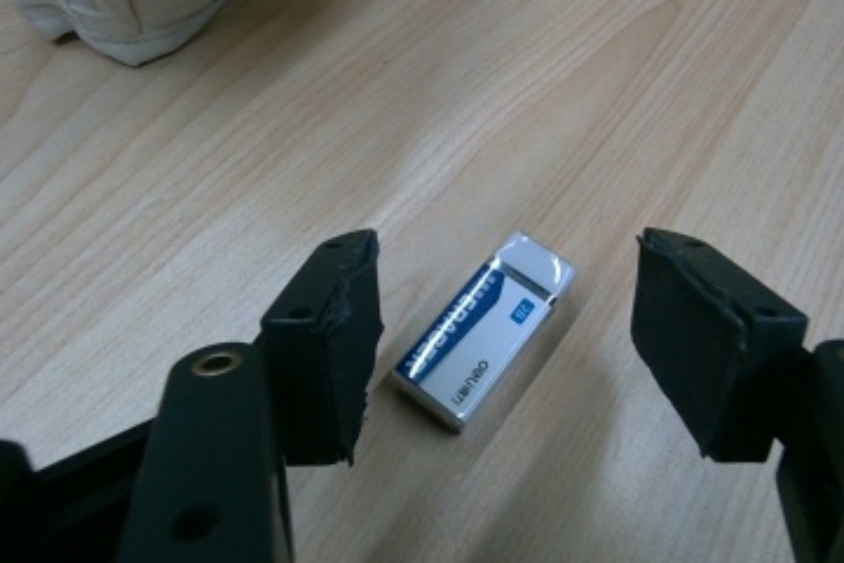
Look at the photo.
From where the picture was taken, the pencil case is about 131 mm away.
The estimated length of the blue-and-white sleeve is 42 mm.
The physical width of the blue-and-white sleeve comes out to 17 mm.
